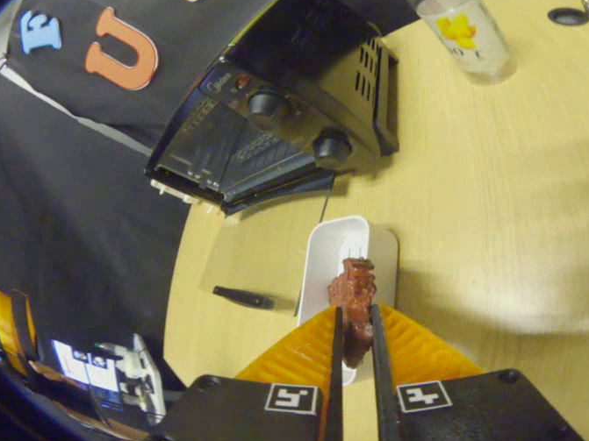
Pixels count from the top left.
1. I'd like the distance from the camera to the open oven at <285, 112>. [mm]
about 207 millimetres
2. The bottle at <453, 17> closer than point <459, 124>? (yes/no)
yes
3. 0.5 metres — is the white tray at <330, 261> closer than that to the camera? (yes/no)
yes
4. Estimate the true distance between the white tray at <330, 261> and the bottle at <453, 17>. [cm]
about 26.6 centimetres
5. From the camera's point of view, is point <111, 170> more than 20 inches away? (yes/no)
yes
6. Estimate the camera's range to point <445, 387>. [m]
about 0.062 metres
